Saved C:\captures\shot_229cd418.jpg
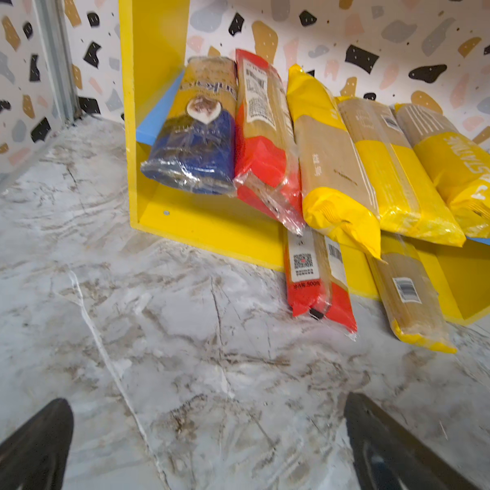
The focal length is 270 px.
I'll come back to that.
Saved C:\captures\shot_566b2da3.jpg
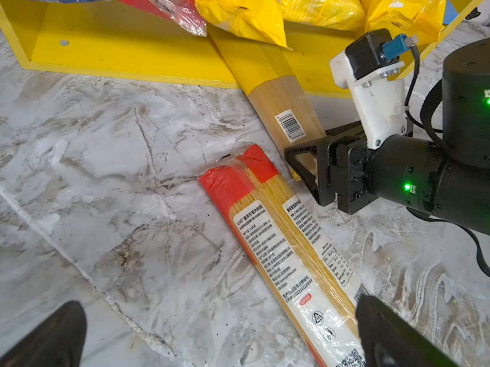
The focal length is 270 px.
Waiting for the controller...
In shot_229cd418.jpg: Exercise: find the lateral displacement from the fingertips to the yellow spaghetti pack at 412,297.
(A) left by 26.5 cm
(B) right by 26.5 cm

(B) right by 26.5 cm

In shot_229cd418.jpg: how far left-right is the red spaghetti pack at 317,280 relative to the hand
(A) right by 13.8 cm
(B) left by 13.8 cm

(A) right by 13.8 cm

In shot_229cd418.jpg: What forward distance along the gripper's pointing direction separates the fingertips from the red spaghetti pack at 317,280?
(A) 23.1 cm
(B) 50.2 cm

(A) 23.1 cm

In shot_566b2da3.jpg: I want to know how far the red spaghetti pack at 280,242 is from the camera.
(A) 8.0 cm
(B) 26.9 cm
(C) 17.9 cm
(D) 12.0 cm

(B) 26.9 cm

